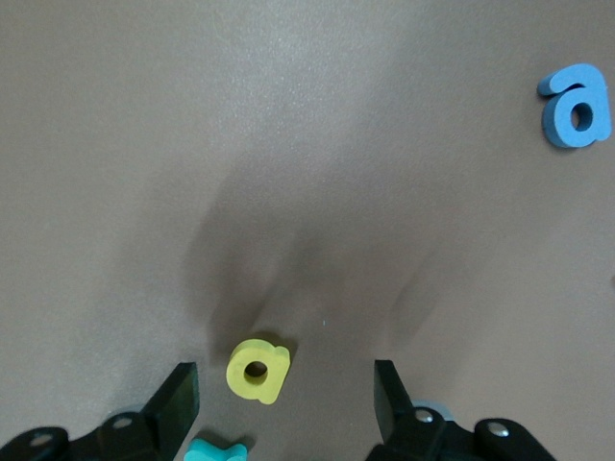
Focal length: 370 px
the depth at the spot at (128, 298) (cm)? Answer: approximately 15.7 cm
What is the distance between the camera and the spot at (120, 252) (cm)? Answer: approximately 15.4 cm
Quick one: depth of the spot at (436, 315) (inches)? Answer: approximately 6.6 in
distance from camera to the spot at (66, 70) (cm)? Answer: approximately 14.2 cm
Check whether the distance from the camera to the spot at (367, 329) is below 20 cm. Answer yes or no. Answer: yes
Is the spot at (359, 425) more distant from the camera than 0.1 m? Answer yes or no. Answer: yes
